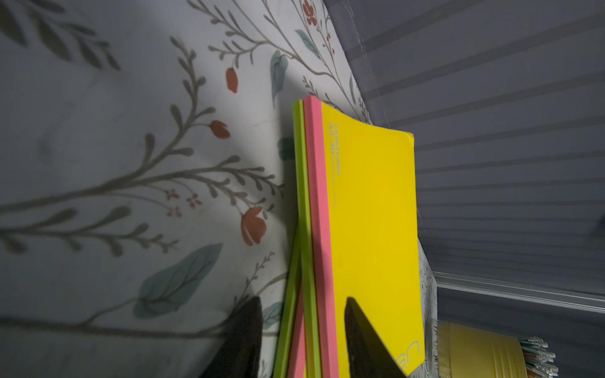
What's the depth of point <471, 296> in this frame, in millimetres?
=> 712 mm.
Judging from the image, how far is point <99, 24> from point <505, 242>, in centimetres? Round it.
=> 69 cm.
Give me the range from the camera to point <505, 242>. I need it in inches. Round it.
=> 19 in.
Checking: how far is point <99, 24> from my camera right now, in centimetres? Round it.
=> 6 cm.
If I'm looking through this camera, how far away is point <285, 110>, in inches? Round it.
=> 5 in.
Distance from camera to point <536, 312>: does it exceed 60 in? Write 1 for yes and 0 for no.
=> 0
